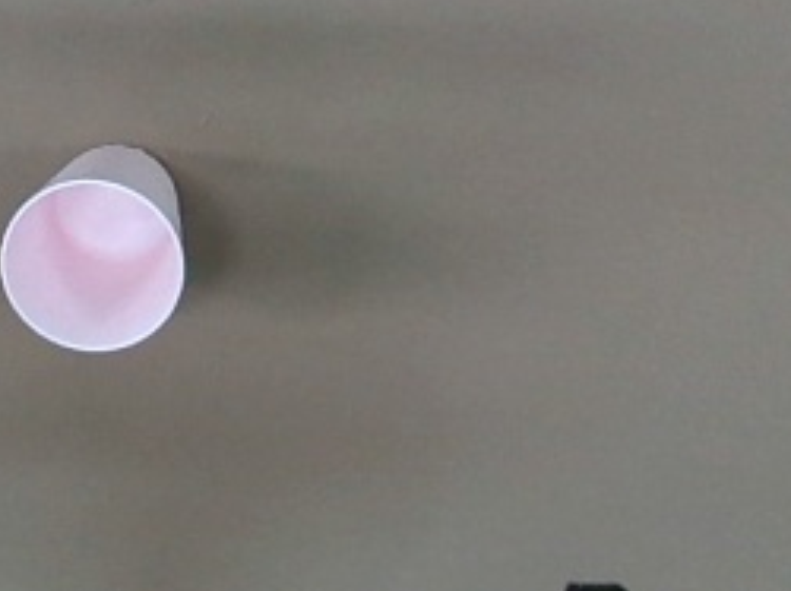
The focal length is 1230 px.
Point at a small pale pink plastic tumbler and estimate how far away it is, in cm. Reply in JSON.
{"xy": [96, 244], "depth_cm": 57.2}
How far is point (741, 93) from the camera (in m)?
0.568
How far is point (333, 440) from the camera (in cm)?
62.3
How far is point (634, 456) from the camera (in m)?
0.627
